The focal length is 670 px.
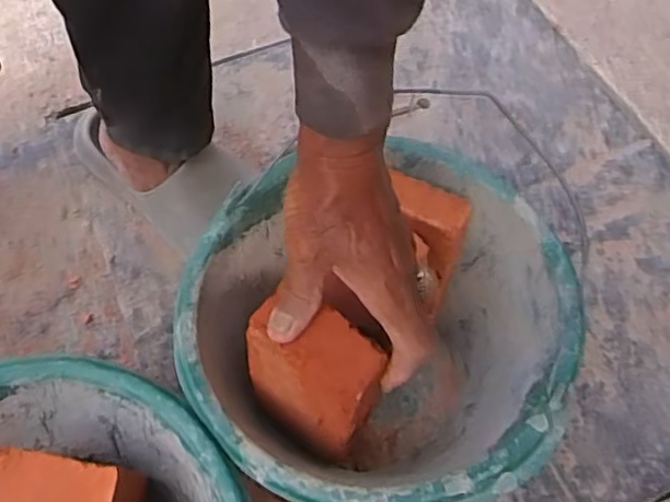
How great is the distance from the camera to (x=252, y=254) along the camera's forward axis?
0.534 meters

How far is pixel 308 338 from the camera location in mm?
403

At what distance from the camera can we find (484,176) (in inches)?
20.14

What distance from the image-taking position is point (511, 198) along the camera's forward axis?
0.505 metres

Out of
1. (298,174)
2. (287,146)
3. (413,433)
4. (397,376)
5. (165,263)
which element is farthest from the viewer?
(287,146)

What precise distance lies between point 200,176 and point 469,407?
30.9cm

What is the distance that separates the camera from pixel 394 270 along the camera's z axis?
1.237 feet

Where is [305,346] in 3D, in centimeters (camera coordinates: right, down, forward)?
(-1.8, 5.6, 40.1)

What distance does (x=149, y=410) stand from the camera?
435 millimetres

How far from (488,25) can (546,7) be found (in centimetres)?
7.9

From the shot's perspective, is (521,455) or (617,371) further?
(617,371)

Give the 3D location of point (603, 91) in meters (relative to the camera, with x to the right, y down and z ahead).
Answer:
(0.300, -0.181, 0.781)

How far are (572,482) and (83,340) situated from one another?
0.448 m

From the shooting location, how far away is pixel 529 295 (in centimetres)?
50.8

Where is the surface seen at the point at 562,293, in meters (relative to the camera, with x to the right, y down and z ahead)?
(0.152, 0.028, 0.474)

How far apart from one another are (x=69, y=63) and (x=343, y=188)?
55.2 cm

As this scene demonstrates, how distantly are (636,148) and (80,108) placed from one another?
614mm

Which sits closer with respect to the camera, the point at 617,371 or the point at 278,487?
the point at 278,487

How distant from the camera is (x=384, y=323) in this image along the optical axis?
1.269ft

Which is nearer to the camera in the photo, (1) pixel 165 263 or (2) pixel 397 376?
(2) pixel 397 376

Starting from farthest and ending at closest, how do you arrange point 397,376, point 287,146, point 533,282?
point 287,146
point 533,282
point 397,376

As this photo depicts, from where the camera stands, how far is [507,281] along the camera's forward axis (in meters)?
0.535

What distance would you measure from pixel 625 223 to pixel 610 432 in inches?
8.44
